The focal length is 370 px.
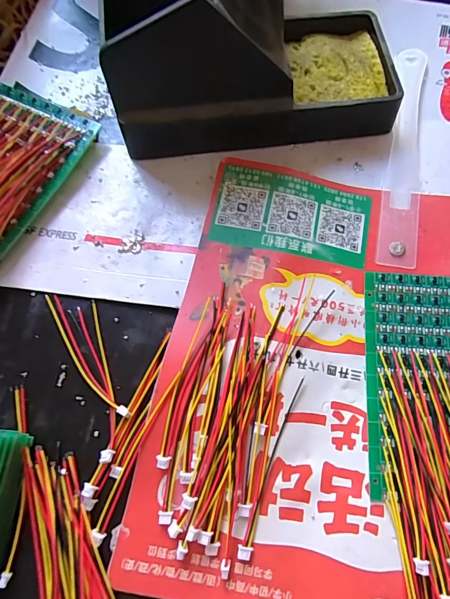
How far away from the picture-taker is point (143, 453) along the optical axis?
0.157 meters

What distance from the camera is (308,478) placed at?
5.90 inches

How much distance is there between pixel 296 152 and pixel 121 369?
150 millimetres

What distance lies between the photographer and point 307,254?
179 millimetres

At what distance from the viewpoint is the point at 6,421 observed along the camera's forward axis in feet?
0.565

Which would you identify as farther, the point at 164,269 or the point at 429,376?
the point at 164,269

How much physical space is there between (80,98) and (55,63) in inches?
1.22

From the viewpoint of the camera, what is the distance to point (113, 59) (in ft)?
0.550

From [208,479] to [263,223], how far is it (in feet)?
0.392

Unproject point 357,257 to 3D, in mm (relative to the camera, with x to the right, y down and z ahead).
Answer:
(69, -22, 180)

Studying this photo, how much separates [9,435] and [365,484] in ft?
0.465

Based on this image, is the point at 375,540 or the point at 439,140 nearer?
the point at 375,540

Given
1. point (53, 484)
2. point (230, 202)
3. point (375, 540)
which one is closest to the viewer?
point (375, 540)

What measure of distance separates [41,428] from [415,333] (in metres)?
0.171

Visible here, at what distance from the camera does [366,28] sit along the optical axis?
20.7cm

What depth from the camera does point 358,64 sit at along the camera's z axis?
20.1 centimetres

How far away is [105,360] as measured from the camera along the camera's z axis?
178 mm

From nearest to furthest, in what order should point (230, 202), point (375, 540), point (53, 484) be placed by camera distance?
point (375, 540) → point (53, 484) → point (230, 202)

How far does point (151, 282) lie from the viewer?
186mm

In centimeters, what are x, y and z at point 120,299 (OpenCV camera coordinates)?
(-4.8, 0.0, 18.5)

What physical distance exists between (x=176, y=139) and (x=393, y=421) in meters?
0.179

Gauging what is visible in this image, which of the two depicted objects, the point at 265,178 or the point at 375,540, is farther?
the point at 265,178

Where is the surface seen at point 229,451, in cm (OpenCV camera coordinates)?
(0.3, 6.1, 14.9)
